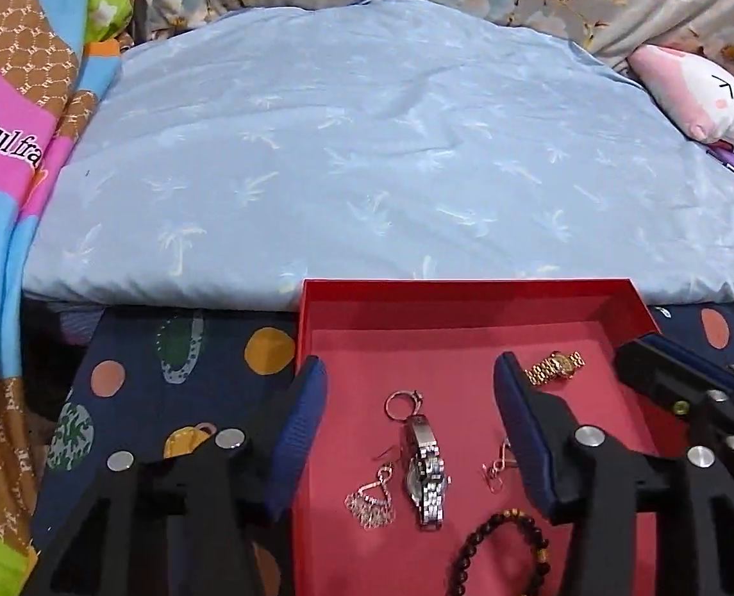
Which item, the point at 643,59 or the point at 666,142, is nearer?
the point at 666,142

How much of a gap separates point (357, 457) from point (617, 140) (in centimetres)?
57.3

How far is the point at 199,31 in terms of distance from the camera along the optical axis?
1.931ft

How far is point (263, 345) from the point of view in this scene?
0.259 metres

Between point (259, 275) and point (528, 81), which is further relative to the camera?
point (528, 81)

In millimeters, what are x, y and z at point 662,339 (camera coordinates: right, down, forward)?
(120, 21, 129)

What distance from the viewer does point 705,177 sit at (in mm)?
461

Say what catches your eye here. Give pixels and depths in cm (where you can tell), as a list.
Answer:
- thin earring (495,467): 20.9 cm
- gold watch (556,366): 24.4 cm
- silver watch (425,472): 19.7 cm
- red tray (460,290): 24.6 cm
- light blue duvet (382,161): 34.8 cm
- dark bead bracelet (498,566)

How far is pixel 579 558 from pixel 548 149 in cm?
46.6

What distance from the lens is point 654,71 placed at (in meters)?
0.650

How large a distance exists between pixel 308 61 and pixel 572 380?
0.579m

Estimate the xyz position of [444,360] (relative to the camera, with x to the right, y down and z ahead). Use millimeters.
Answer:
(51, 42, 257)

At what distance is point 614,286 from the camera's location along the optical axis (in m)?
0.254

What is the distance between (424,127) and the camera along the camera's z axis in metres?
0.403

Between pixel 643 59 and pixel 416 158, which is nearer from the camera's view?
pixel 416 158

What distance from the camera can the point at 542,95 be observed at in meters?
0.556

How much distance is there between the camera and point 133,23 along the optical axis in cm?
57.5

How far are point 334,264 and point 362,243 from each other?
0.028m
